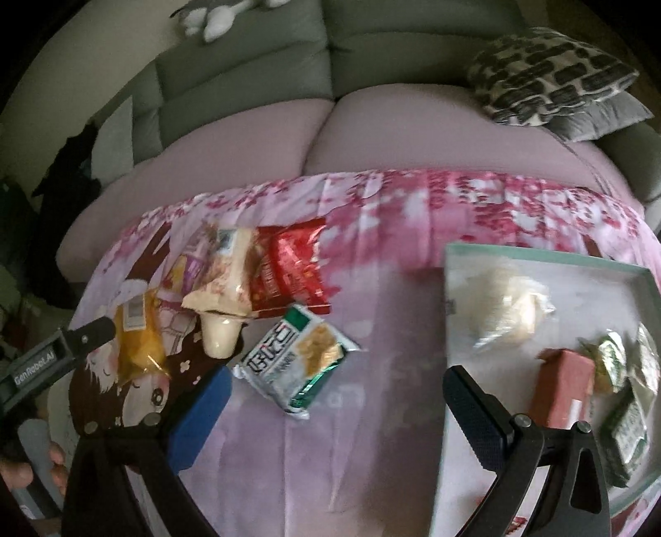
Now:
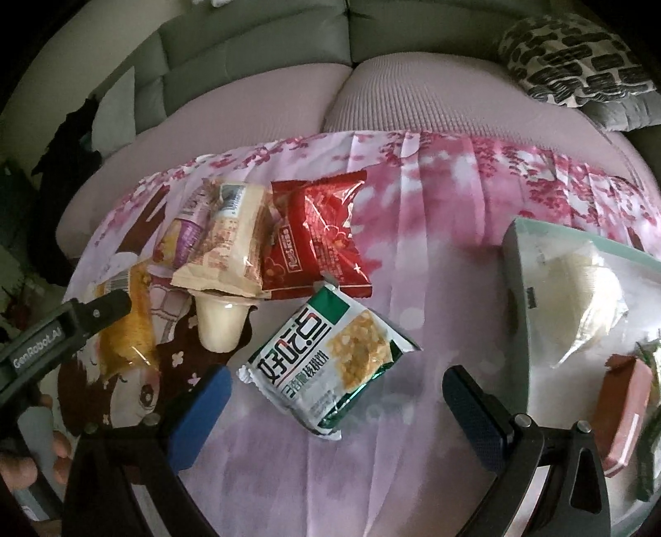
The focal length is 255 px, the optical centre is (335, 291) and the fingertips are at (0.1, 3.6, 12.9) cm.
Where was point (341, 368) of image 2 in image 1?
[305, 362]
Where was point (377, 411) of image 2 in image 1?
[336, 398]
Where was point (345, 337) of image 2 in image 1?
[308, 341]
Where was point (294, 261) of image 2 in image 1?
[274, 288]
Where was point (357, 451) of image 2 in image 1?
[322, 429]
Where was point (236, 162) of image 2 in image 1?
[229, 204]
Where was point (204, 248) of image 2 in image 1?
[206, 279]
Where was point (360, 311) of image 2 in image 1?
[319, 322]
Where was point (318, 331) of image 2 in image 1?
[289, 337]
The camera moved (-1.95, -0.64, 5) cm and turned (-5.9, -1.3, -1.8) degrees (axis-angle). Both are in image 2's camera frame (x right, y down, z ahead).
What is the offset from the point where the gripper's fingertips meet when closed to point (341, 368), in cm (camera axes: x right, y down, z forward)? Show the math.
Match in image 1: (305, 362)
Lens distortion: small
Corrected for the turn = (305, 362) rotated by (5.9, 1.3, 1.8) degrees = (310, 333)
Disparity in y = 333 - 368 = -35 px
Pixels from centre = 333 - 291 = 42 px
Depth = (focal length × move down - pixels from centre × move ahead) / disparity = (255 × (-0.64) - 42 × 5) / (-35) = (-163.2 - 210) / (-35) = -373.2 / (-35) = 10.7 cm
Right of the camera = (x - centre x) × depth / focal length = (341 - 335) × 10.7 / 255 = 0.3 cm
Down from the camera = (y - centre y) × depth / focal length = (368 - 291) × 10.7 / 255 = 3.2 cm
Offset = (right, down, depth) - fingertips = (0.3, 3.2, 10.7) - (0.1, 3.6, 12.9) = (0.2, -0.4, -2.2) cm
Between the fingers? yes
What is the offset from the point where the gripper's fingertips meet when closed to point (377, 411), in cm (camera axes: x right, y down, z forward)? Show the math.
Match in image 1: (336, 398)
Lens distortion: small
Corrected for the turn = (336, 398) rotated by (5.9, 1.3, 1.8) degrees = (339, 368)
Disparity in y = 368 - 411 = -43 px
Pixels from centre = 368 - 291 = 77 px
Depth = (focal length × move down - pixels from centre × move ahead) / disparity = (255 × (-0.64) - 77 × 5) / (-43) = (-163.2 - 385) / (-43) = -548.2 / (-43) = 12.7 cm
Right of the camera ≈ 2.3 cm
Down from the camera ≈ 6.6 cm
Offset = (right, down, depth) - fingertips = (2.3, 6.6, 12.7) - (0.1, 3.6, 12.9) = (2.2, 3.0, -0.2) cm
Between the fingers? no
